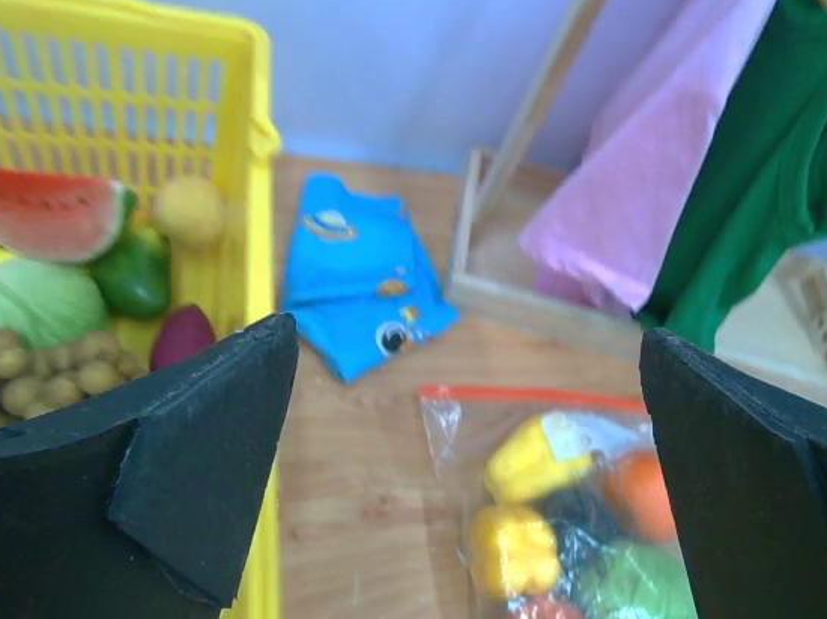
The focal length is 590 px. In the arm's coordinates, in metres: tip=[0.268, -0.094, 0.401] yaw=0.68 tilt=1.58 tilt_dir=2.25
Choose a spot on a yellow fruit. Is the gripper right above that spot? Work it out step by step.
Yellow fruit: pixel (187, 205)
Going straight down, the gripper lands at: (305, 611)
Error right in the picture ≈ -0.169 m
Error up in the picture ≈ 0.284 m
Picture right, in the arm's axes = (cos(yaw), sin(yaw)) = (cos(0.68), sin(0.68)) = (0.778, 0.629)
Picture up, in the arm's axes = (-sin(yaw), cos(yaw)) = (-0.629, 0.778)
Move = error right × picture right + error up × picture up = -0.169 × (0.778, 0.629) + 0.284 × (-0.629, 0.778) = (-0.310, 0.115) m
New position = tip + move = (0.268, -0.094) + (-0.310, 0.115) = (-0.042, 0.021) m
Length of the move = √((-0.310)² + 0.115²) = 0.331 m
Lined up (within 0.02 m)? 0.331 ≥ 0.02, so no
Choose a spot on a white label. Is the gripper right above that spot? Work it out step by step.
White label: pixel (578, 434)
Going straight down, the gripper lands at: (305, 611)
Error right in the picture ≈ 0.201 m
Error up in the picture ≈ 0.139 m
Picture right, in the arm's axes = (cos(yaw), sin(yaw)) = (cos(0.68), sin(0.68)) = (0.778, 0.629)
Picture up, in the arm's axes = (-sin(yaw), cos(yaw)) = (-0.629, 0.778)
Move = error right × picture right + error up × picture up = 0.201 × (0.778, 0.629) + 0.139 × (-0.629, 0.778) = (0.069, 0.235) m
New position = tip + move = (0.268, -0.094) + (0.069, 0.235) = (0.337, 0.141) m
Length of the move = √(0.069² + 0.235²) = 0.245 m
Lined up (within 0.02 m)? 0.245 ≥ 0.02, so no
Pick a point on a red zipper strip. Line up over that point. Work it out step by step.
Red zipper strip: pixel (432, 392)
Going straight down, the gripper lands at: (305, 611)
Error right in the picture ≈ 0.085 m
Error up in the picture ≈ 0.196 m
Picture right, in the arm's axes = (cos(yaw), sin(yaw)) = (cos(0.68), sin(0.68)) = (0.778, 0.629)
Picture up, in the arm's axes = (-sin(yaw), cos(yaw)) = (-0.629, 0.778)
Move = error right × picture right + error up × picture up = 0.085 × (0.778, 0.629) + 0.196 × (-0.629, 0.778) = (-0.057, 0.206) m
New position = tip + move = (0.268, -0.094) + (-0.057, 0.206) = (0.211, 0.112) m
Length of the move = √((-0.057)² + 0.206²) = 0.214 m
Lined up before moving (within 0.02 m)? 0.214 ≥ 0.02, so no
